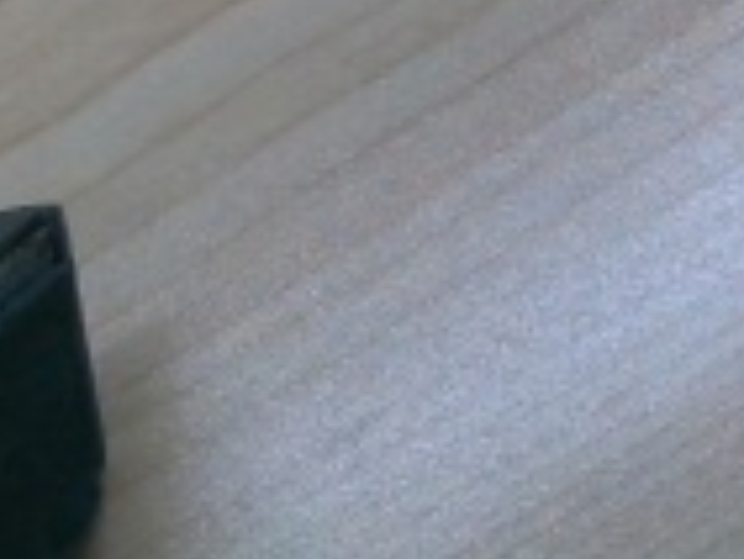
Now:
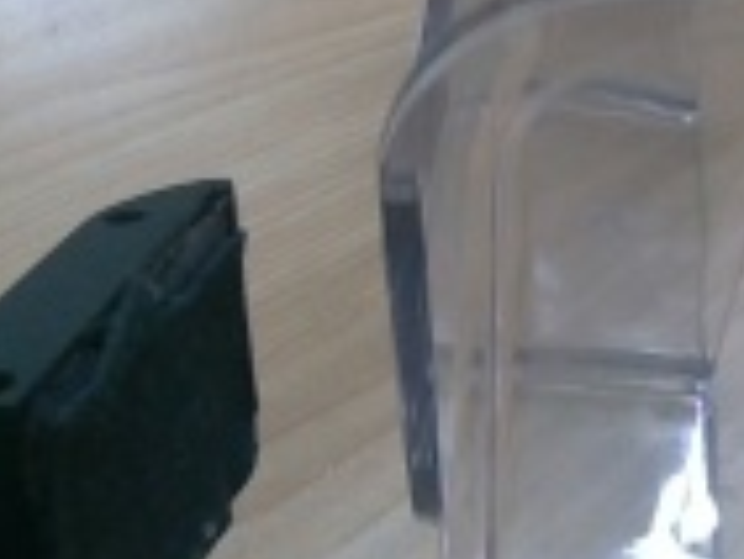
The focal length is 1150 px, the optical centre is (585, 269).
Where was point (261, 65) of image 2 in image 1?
out of view
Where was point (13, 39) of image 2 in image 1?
out of view
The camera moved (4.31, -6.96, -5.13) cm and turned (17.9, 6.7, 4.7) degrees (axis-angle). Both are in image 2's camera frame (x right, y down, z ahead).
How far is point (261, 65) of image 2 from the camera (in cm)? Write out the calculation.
In image 1: out of view, so can't triangulate
Estimated depth ≈ 27.8 cm
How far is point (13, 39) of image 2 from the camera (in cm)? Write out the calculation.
In image 1: out of view, so can't triangulate
Estimated depth ≈ 27.8 cm
